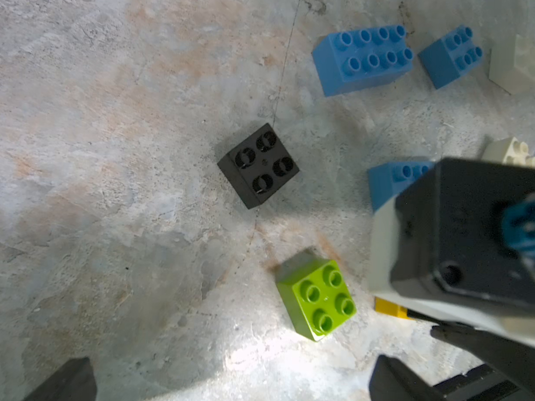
Prompt: Of the lime green brick at (x=315, y=294) and the white brick at (x=516, y=62), is the white brick at (x=516, y=62) the one that isn't nearer the camera?
A) yes B) no
Response: A

Prompt: After turning the image 90 degrees counterclockwise, is the lime green brick at (x=315, y=294) above or below the square blue brick at (x=452, y=56)?
A) above B) below
Response: B

Prompt: If a background remover erased everything farther away than the nearer of the lime green brick at (x=315, y=294) and the white brick at (x=516, y=62), would the lime green brick at (x=315, y=294) be erased?
A) yes B) no
Response: B

Prompt: A person stands opposite the camera, facing it. Is 'reach right from the lime green brick at (x=315, y=294)' the right advice for getting the white brick at (x=516, y=62)?
A) no B) yes
Response: A

Prompt: In a horizontally flipped copy of this photo, which side of the white brick at (x=516, y=62) would the long blue brick at (x=362, y=59) be on: right or left?
A) left B) right
Response: B

Prompt: For someone standing in front of the camera and facing it, is the long blue brick at (x=362, y=59) to their right or left?
A) right B) left
Response: B

